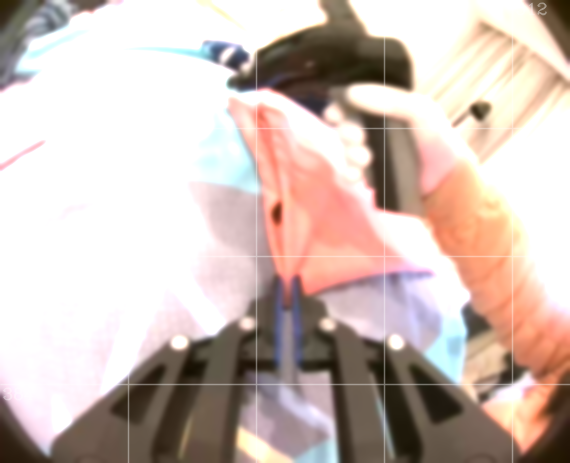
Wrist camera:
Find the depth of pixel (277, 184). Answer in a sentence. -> It's about 6.5 inches away.
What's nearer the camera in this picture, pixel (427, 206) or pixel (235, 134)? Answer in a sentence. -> The closer one is pixel (427, 206).
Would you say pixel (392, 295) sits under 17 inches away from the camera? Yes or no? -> Yes.
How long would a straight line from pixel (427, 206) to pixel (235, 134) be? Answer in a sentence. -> It's about 7.4 inches.
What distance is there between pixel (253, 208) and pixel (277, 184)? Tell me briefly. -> About 1.1 inches.
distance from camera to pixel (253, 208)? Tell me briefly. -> Somewhere near 6.1 inches.
